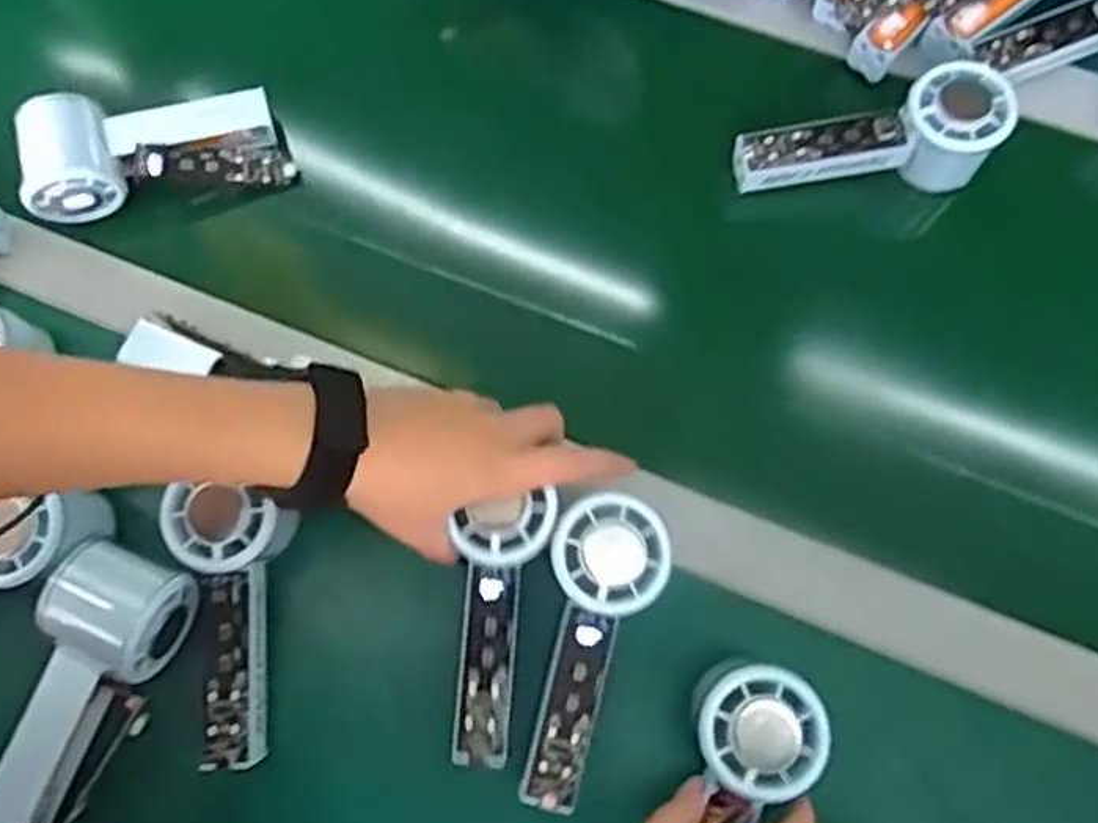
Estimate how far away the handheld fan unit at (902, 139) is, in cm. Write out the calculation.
Edges: (740, 194), (1017, 97)
Actual size ≈ 17.3 cm
Size in pixels = sqrt((1017 - 740)^2 + (194 - 97)^2) = 293 px
Focal length ≈ 930 px
Depth = focal length * actual size / size in pixels = 930 * 17.3 / 293 = 54.9 cm
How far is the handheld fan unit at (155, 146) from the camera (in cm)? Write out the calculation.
Edges: (19, 165), (286, 142)
Actual size ≈ 16.5 cm
Size in pixels = sqrt((286 - 19)^2 + (165 - 142)^2) = 268 px
Depth = focal length * actual size / size in pixels = 930 * 16.5 / 268 = 57.3 cm
